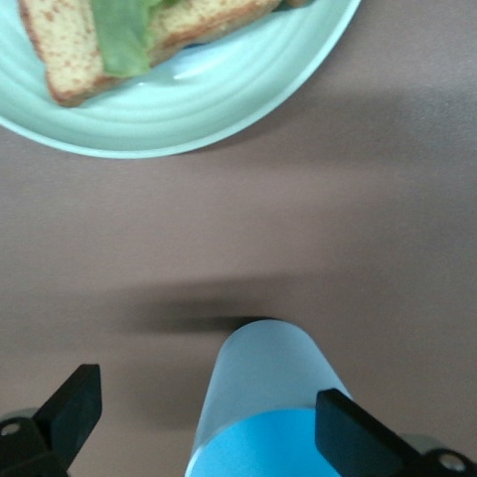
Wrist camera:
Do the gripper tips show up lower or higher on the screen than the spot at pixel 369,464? Higher
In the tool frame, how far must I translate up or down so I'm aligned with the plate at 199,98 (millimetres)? Up by 125 mm
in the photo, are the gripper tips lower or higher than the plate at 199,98 Lower
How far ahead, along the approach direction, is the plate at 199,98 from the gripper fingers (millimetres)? About 16 mm
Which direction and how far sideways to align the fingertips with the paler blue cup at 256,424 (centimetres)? Right by 1.6 cm
